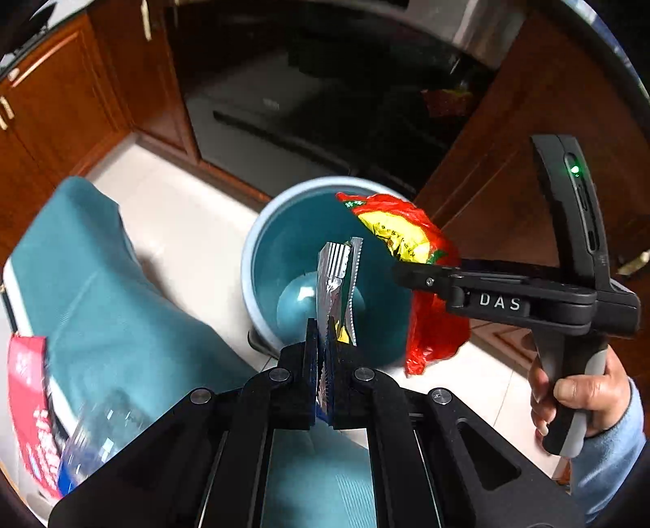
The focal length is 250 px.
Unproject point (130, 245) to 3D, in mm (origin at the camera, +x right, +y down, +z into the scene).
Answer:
(-305, -30, 322)

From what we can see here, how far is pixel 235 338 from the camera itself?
1.994 ft

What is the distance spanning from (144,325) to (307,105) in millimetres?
371

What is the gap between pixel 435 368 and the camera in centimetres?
62.6

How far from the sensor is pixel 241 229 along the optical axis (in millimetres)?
734

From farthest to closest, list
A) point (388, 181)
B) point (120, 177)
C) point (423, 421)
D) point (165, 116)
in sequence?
point (120, 177) > point (165, 116) > point (388, 181) > point (423, 421)

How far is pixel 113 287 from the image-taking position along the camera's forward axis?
0.523ft

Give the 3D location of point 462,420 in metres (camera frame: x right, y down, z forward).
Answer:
(0.042, 0.046, 0.054)

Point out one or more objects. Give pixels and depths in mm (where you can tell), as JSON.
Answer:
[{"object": "cloth", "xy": [93, 276]}, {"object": "teal bin", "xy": [284, 244], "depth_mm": 337}, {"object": "silver wrapper", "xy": [335, 280]}]

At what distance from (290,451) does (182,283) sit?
2.074 ft

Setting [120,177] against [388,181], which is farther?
[120,177]

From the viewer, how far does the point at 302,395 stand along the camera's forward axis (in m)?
0.073

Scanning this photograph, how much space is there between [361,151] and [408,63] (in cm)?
17.4

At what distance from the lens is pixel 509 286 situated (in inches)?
3.22

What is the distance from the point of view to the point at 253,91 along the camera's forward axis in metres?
0.361

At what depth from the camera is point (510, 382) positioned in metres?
0.621

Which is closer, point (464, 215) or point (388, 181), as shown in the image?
point (464, 215)

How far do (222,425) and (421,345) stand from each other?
0.149 meters
